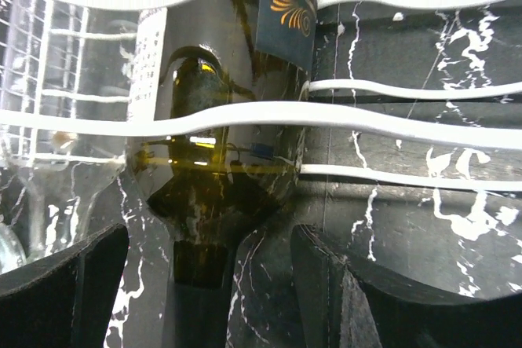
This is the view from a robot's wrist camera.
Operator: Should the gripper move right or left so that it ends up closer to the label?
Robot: right
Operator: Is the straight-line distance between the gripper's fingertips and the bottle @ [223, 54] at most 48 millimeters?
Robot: no
